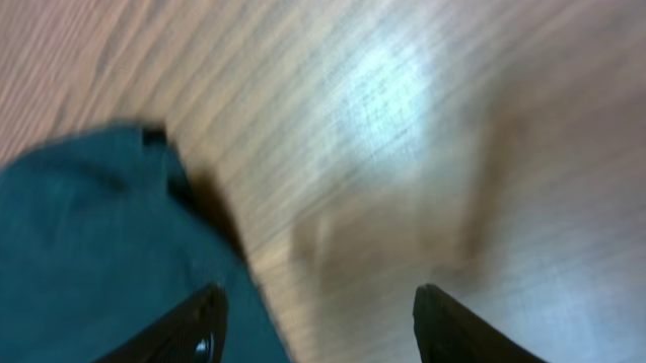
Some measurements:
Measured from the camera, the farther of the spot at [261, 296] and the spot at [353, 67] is the spot at [261, 296].
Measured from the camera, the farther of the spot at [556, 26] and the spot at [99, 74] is the spot at [99, 74].
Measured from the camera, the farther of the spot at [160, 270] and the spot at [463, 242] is the spot at [160, 270].
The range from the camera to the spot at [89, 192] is 15.5 centimetres.
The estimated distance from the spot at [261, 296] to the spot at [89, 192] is 9.7 centimetres.
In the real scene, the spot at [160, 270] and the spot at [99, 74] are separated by 9.3 centimetres, point to point.
